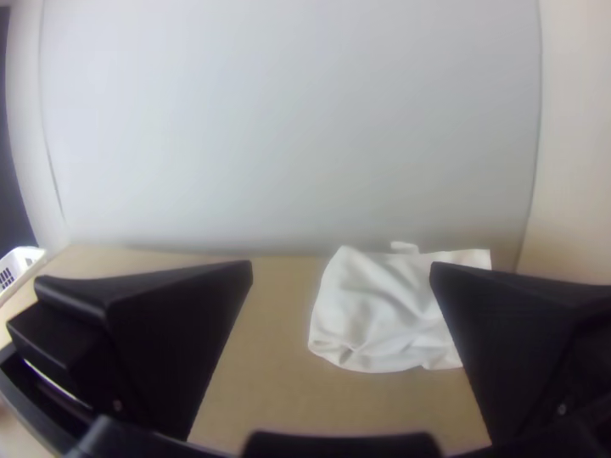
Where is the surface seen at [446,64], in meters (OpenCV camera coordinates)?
(0.333, -0.391, 0.558)

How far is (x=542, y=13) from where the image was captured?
0.414m

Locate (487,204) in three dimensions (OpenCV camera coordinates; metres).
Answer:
(0.513, -0.058, 0.710)

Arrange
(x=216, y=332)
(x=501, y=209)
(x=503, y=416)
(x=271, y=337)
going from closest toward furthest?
1. (x=503, y=416)
2. (x=216, y=332)
3. (x=271, y=337)
4. (x=501, y=209)

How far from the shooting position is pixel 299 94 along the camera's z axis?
2.143 feet

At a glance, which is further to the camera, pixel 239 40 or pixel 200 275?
pixel 239 40

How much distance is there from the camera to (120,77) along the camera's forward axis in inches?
27.43

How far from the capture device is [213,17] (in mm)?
587

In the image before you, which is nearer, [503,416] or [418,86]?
[503,416]

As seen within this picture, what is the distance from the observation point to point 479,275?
0.236 ft

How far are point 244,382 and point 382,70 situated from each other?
0.682 metres

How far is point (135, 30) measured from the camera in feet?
2.047

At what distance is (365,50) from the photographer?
0.578m

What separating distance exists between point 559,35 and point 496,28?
9.10 inches

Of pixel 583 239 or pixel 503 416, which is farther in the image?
pixel 583 239

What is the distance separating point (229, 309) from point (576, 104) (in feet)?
3.058

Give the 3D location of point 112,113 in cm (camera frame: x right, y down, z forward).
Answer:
(-65.8, -35.1, 75.6)

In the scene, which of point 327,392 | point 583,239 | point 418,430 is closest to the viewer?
point 418,430

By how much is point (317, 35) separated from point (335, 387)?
2.308ft

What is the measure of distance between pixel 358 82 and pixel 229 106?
1.100 ft

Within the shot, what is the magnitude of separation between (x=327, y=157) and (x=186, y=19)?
56.5 centimetres

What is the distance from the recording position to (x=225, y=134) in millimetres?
730

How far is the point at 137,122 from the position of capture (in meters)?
0.757
